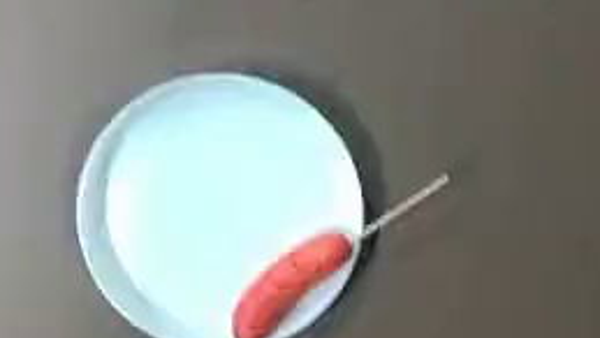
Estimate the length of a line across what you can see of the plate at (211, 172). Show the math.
True span ~ 18.2 cm
Edges: (117, 308), (301, 100)
Span in pixels = sqrt((301 - 117)**2 + (308 - 100)**2) = 278 px
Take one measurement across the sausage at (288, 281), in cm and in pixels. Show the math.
True span ~ 9.4 cm
Edges: (235, 332), (341, 232)
Span in pixels = sqrt((341 - 235)**2 + (332 - 232)**2) = 146 px
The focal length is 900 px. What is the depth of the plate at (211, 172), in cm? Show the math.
Distance = focal length * true span / span in pixels = 900 * 18.2 / 278 = 58.9 cm
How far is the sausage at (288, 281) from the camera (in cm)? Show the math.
Distance = focal length * true span / span in pixels = 900 * 9.4 / 146 = 57.9 cm
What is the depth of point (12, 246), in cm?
59.8
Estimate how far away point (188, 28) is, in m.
0.574
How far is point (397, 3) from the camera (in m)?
0.572
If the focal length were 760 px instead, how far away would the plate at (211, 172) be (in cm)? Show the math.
Distance = focal length * true span / span in pixels = 760 * 18.2 / 278 = 49.8 cm
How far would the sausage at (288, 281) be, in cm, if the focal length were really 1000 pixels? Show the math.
Distance = focal length * true span / span in pixels = 1000 * 9.4 / 146 = 64.4 cm
